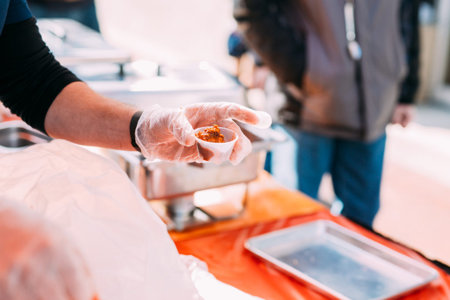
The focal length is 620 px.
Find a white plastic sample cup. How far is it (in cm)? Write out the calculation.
Pixel: (216, 147)
Edge pixels: (198, 151), (237, 139)
Span in pixels = sqrt((237 - 198)^2 + (151 - 139)^2) = 41 px
Actual span ≈ 6.5 cm
Distance = focal length * actual span / span in pixels = 620 * 6.5 / 41 = 98.3 cm
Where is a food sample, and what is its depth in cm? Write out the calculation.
Pixel: (211, 134)
Edge pixels: (195, 133), (223, 135)
Span in pixels = sqrt((223 - 195)^2 + (135 - 133)^2) = 28 px
Actual span ≈ 4.6 cm
Distance = focal length * actual span / span in pixels = 620 * 4.6 / 28 = 101.9 cm
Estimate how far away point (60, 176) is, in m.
0.996
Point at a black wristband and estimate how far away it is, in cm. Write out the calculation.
Pixel: (133, 129)
Edge pixels: (134, 148), (136, 111)
Span in pixels = sqrt((136 - 134)^2 + (148 - 111)^2) = 37 px
Actual span ≈ 6.2 cm
Distance = focal length * actual span / span in pixels = 620 * 6.2 / 37 = 103.9 cm
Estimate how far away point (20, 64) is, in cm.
113.8
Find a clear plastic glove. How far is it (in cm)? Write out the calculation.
Pixel: (182, 125)
Edge pixels: (136, 135), (271, 119)
Span in pixels = sqrt((271 - 136)^2 + (135 - 119)^2) = 136 px
Actual span ≈ 22.5 cm
Distance = focal length * actual span / span in pixels = 620 * 22.5 / 136 = 102.6 cm
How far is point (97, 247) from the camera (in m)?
0.916
